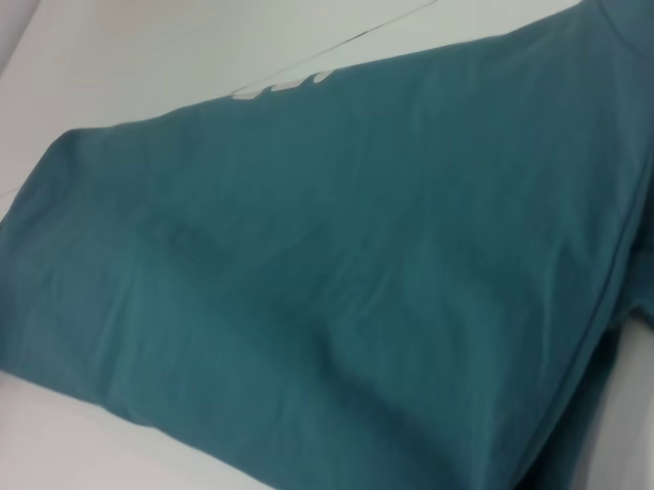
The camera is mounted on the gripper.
depth of the spot at pixel [25, 427]: 16.6 inches
the spot at pixel [411, 305] → the spot at pixel [481, 69] length: 5.3 inches
the spot at pixel [592, 467] depth value: 8.9 inches
extra camera distance the spot at pixel [336, 20] compared to the spot at pixel [481, 69]: 4.5 inches
real distance the spot at pixel [25, 427] to the spot at pixel [434, 134]: 13.1 inches
depth to the spot at pixel [591, 173]: 9.7 inches
the spot at pixel [434, 134] depth estimate: 12.5 inches
straight-line distance the spot at pixel [592, 467] to the spot at pixel [336, 20]: 13.0 inches
